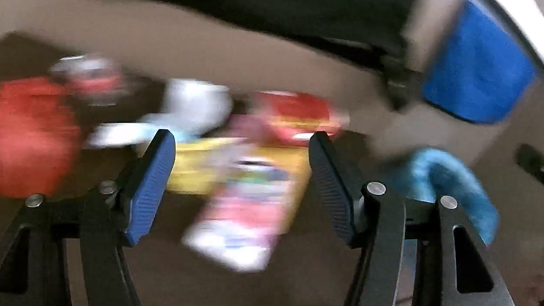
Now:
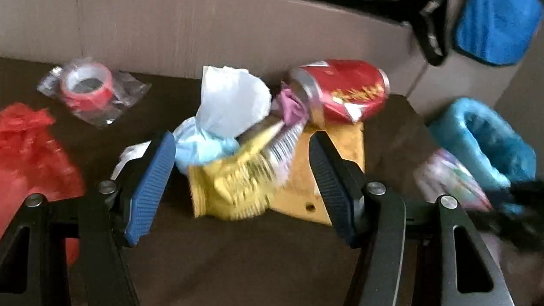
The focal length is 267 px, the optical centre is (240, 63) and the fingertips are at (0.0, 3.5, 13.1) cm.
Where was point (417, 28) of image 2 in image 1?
[386, 75]
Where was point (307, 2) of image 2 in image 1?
[279, 40]
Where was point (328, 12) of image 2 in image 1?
[298, 50]
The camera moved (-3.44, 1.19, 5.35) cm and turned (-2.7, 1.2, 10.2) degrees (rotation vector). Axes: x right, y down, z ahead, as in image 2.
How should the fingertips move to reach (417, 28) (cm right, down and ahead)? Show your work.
Match in image 1: (386, 75)
Lens distortion: too large to triangulate
Depth by eye ≈ 26.8 cm
Right of the camera ≈ 21.4 cm
Down from the camera ≈ -4.3 cm
Offset = (right, down, depth) - fingertips = (21.4, -4.3, 26.8) - (0.0, 3.5, 13.1) = (21.4, -7.8, 13.7) cm
Between the fingers? no
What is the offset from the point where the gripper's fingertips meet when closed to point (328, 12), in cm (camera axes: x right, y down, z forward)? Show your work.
Match in image 1: (298, 50)
Lens distortion: too large to triangulate
Depth by eye ≈ 25.5 cm
Right of the camera ≈ 8.9 cm
Down from the camera ≈ -5.2 cm
Offset = (right, down, depth) - fingertips = (8.9, -5.2, 25.5) - (0.0, 3.5, 13.1) = (8.9, -8.7, 12.4) cm
Between the fingers? no
